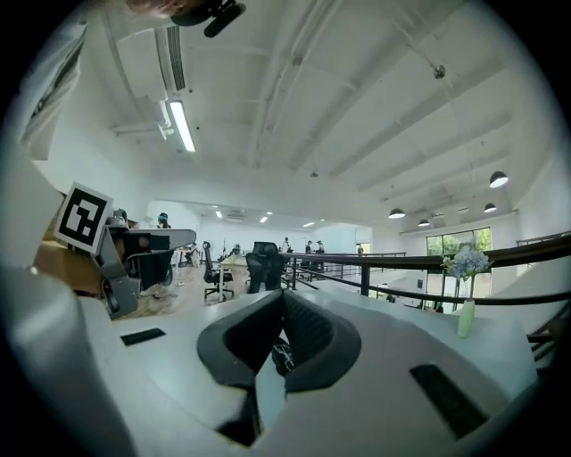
**Question:** Of the two, the surface at x=161, y=192 and the surface at x=355, y=294, which is closest to the camera?
Options: the surface at x=355, y=294 | the surface at x=161, y=192
**Answer:** the surface at x=355, y=294

**Question:** Does the camera see the surface at x=396, y=152 from a shorter distance than the surface at x=309, y=238?
Options: Yes | No
**Answer:** Yes

**Question:** I'm wondering how far the surface at x=355, y=294 is from the surface at x=191, y=116.
Options: 2.4 metres | 1.6 metres | 5.6 metres | 3.7 metres
**Answer:** 3.7 metres

**Question:** How far back from the lens is the surface at x=205, y=203?
Options: 1.5 metres | 3.2 metres
**Answer:** 3.2 metres

**Question:** Let me check the distance from the surface at x=205, y=203 to the surface at x=227, y=185.
Options: 0.7 metres | 0.3 metres
**Answer:** 0.7 metres

**Question:** Which has more distance from the camera: the surface at x=191, y=116 or the surface at x=227, y=185?
Options: the surface at x=227, y=185 | the surface at x=191, y=116
**Answer:** the surface at x=227, y=185

